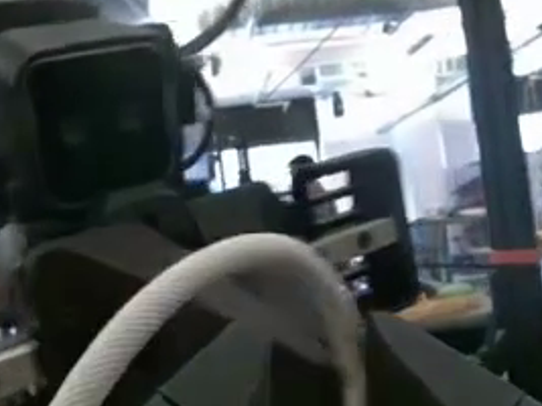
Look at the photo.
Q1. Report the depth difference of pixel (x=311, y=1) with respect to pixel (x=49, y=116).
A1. Approximately 4484 mm.

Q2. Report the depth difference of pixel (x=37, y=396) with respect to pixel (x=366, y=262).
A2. Approximately -68 mm.

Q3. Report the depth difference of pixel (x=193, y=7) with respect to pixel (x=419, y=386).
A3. Approximately 4372 mm.

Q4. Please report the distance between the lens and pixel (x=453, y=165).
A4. Close to 4993 mm.

